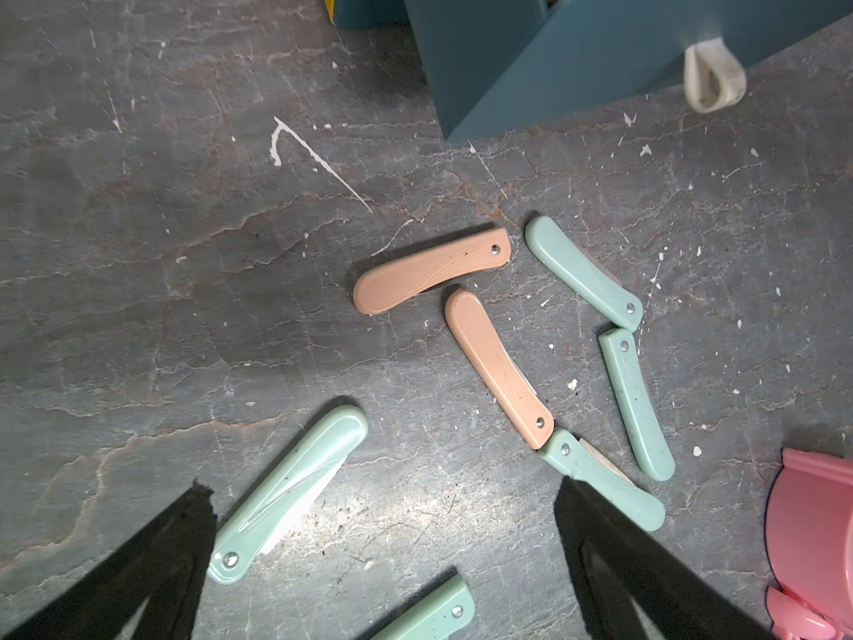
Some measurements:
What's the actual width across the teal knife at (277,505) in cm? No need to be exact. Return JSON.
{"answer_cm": 3}
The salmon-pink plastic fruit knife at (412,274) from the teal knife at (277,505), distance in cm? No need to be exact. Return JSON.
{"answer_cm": 13}
